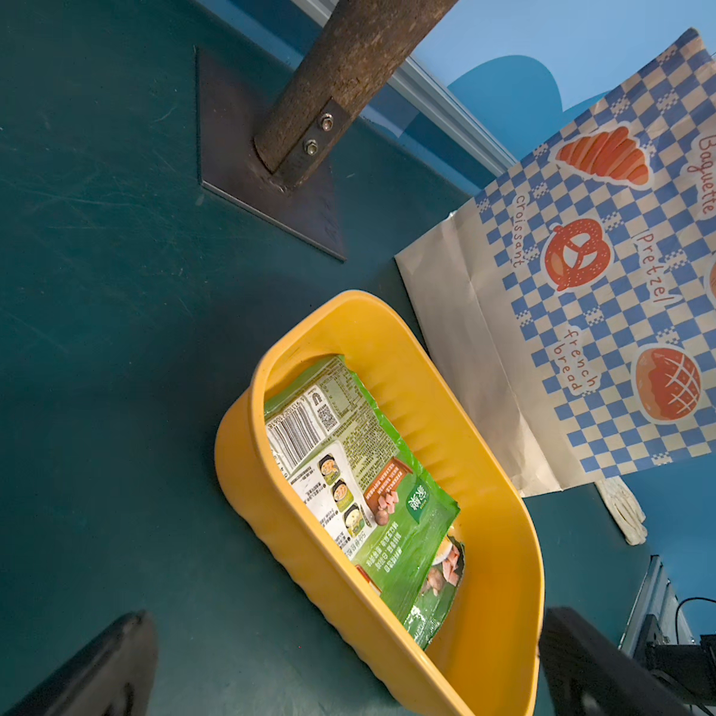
If the yellow oblong plastic tray @ 475,672 were shoved to the left across the picture, would it head toward the edge or the middle? -> the middle
Which side edge of the image, right or left, would the metal base plate @ 233,172 reach first if pushed sideways along the shortest route out? -> left
